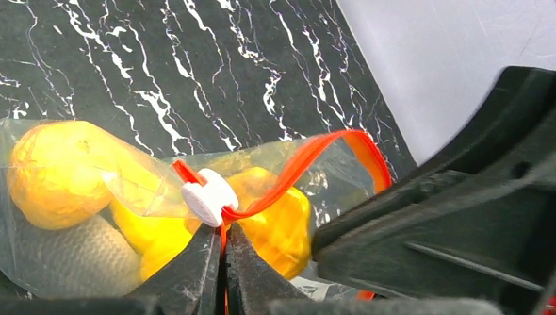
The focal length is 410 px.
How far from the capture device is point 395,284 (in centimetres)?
16.8

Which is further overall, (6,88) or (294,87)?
(294,87)

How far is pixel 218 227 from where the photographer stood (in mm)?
131

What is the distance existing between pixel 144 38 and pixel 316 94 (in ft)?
0.84

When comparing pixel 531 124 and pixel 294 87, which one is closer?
pixel 531 124

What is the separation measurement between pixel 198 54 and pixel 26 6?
0.603 ft

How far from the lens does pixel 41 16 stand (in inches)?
14.45

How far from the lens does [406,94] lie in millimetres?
723

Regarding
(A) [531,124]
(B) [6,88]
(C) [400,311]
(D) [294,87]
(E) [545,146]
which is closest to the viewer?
(C) [400,311]

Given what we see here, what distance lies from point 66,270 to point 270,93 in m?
0.34

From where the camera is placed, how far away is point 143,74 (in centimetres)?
42.2

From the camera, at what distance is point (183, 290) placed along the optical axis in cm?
8.0

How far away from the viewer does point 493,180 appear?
0.513 feet

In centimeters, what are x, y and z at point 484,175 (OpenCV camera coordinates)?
(7.6, 0.7, 16.1)

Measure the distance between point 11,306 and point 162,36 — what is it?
1.503ft

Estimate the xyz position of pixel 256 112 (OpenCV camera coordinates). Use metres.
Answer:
(-0.028, -0.055, 0.512)

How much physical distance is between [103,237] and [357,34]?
0.57 metres

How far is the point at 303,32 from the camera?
61.5 cm

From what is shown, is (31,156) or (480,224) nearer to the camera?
(480,224)

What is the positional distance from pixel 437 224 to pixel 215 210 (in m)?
0.09

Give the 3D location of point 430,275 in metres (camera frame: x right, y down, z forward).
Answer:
(0.060, 0.047, 0.167)

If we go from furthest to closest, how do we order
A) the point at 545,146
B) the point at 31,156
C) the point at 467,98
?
the point at 467,98
the point at 31,156
the point at 545,146

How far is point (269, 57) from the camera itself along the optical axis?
55.3 cm
